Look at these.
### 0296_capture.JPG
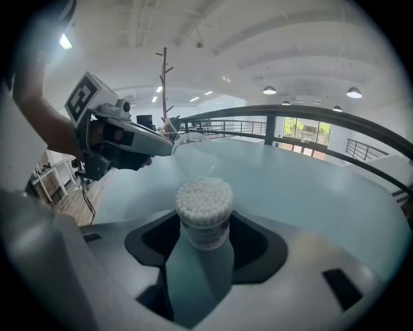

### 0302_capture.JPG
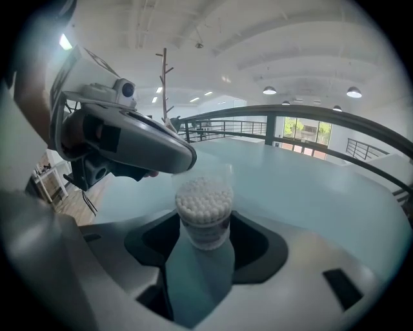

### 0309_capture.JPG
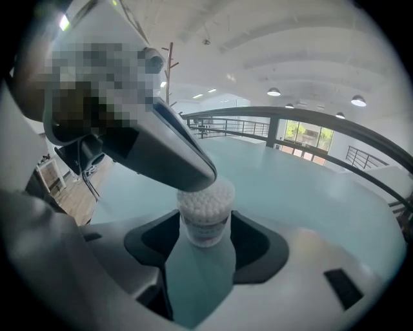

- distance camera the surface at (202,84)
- Approx. 3.366 meters
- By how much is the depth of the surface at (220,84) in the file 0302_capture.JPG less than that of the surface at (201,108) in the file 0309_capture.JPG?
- 1.013 meters
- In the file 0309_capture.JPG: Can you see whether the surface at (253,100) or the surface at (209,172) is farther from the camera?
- The surface at (253,100)
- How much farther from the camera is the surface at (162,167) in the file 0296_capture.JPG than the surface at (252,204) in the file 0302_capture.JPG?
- 0.170 meters
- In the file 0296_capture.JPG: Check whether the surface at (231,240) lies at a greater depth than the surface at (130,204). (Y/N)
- N
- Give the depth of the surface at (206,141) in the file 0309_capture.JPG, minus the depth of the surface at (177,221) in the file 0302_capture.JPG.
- 0.596 meters
